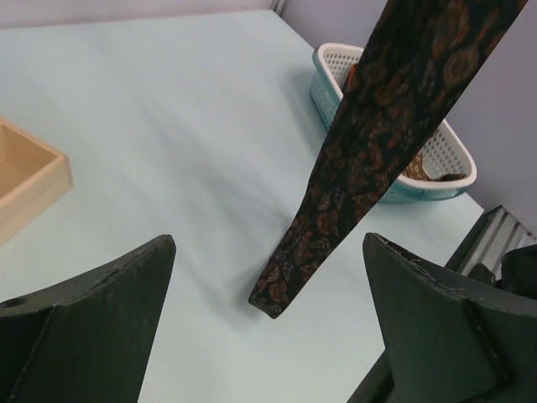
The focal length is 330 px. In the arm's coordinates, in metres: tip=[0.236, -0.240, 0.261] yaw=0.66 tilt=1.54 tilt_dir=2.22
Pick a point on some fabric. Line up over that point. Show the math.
Fabric: at (428, 46)
Going straight down, the gripper lands at: (187, 353)
Gap right in the picture ≈ 0.078 m
Gap up in the picture ≈ 0.107 m
Picture right, in the arm's axes = (cos(yaw), sin(yaw)) = (cos(0.66), sin(0.66)) = (0.790, 0.613)
Picture up, in the arm's axes = (-sin(yaw), cos(yaw)) = (-0.613, 0.790)
Move = gap right × picture right + gap up × picture up = 0.078 × (0.790, 0.613) + 0.107 × (-0.613, 0.790) = (-0.004, 0.132) m
Target = tip + move = (0.236, -0.240) + (-0.004, 0.132) = (0.232, -0.108) m
Distance to move = √((-0.004)² + 0.132²) = 0.132 m
Lined up already (within 0.02 m)? 0.132 ≥ 0.02, so no
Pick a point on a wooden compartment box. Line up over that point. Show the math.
Wooden compartment box: at (36, 176)
Going straight down, the gripper lands at: (187, 353)
Gap right in the picture ≈ -0.182 m
Gap up in the picture ≈ 0.142 m
Picture right, in the arm's axes = (cos(yaw), sin(yaw)) = (cos(0.66), sin(0.66)) = (0.790, 0.613)
Picture up, in the arm's axes = (-sin(yaw), cos(yaw)) = (-0.613, 0.790)
Move = gap right × picture right + gap up × picture up = -0.182 × (0.790, 0.613) + 0.142 × (-0.613, 0.790) = (-0.231, 0.001) m
Target = tip + move = (0.236, -0.240) + (-0.231, 0.001) = (0.005, -0.239) m
Distance to move = √((-0.231)² + 0.001²) = 0.231 m
Lined up already (within 0.02 m)? 0.231 ≥ 0.02, so no
